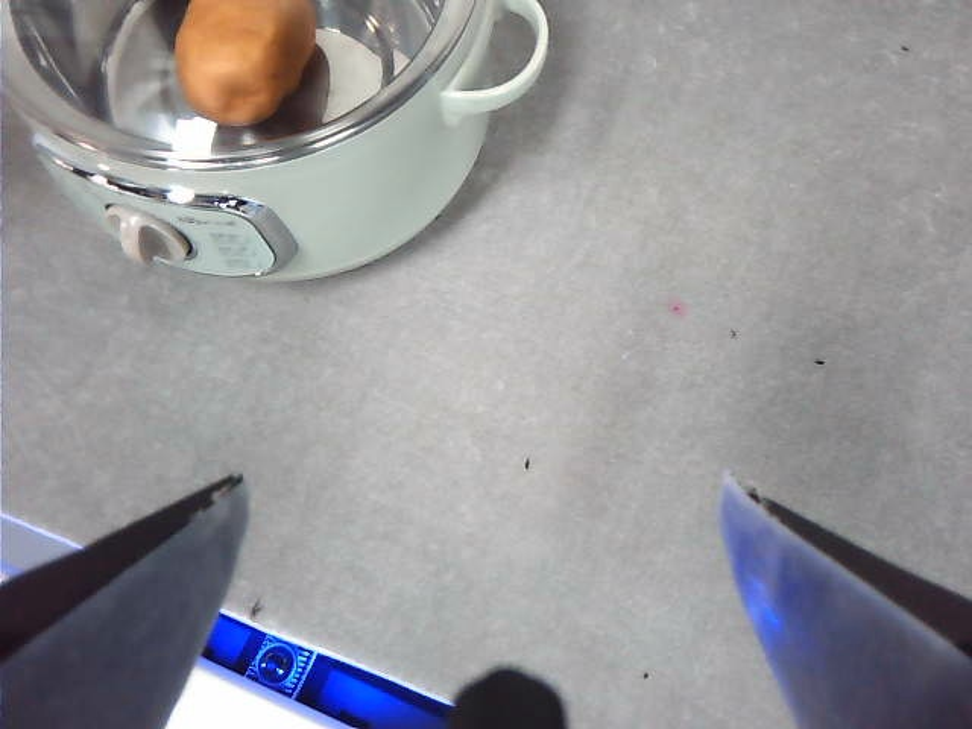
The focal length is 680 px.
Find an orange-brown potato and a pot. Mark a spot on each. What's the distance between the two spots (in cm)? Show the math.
Orange-brown potato: at (243, 56), depth ≈ 34.2 cm
Pot: at (350, 183), depth ≈ 31.8 cm
Offset in the image plane ≈ 9.0 cm
Depth offset = 34.2 − 31.8 = 2.4 cm
Distance = √(offset in the image plane² + depth offset²) = √(9.0² + 2.4²) = 9.3 cm
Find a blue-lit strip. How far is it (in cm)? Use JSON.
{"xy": [287, 669], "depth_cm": 5.3}
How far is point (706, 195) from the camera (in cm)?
44.5
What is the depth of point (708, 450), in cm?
39.9
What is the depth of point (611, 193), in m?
0.444
